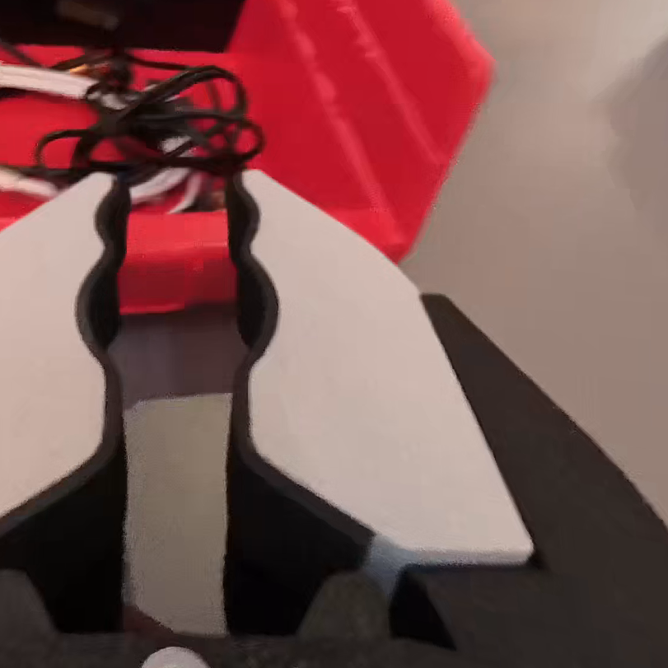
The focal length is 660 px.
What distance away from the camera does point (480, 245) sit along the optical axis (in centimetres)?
28.4

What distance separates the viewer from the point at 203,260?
172 millimetres

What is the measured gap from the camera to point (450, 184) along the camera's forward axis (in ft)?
0.980

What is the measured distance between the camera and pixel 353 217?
0.195 metres

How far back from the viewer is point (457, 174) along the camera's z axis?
11.99 inches

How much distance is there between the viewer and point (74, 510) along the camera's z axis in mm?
68
